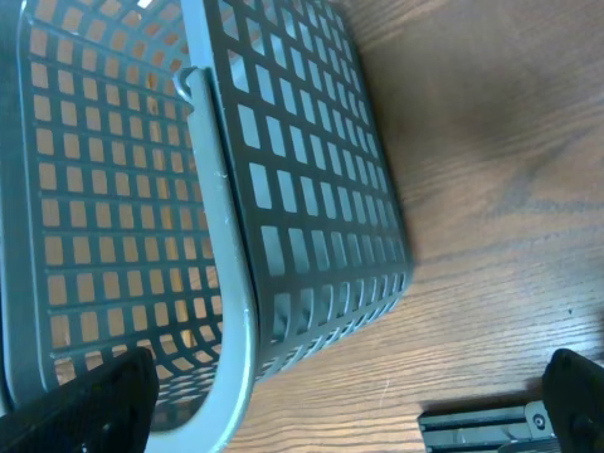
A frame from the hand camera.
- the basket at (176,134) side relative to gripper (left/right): left
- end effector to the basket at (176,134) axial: 37.7cm
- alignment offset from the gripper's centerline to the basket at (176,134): 18.7cm left; 3.3cm down
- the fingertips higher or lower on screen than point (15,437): higher
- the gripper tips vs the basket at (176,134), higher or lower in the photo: lower
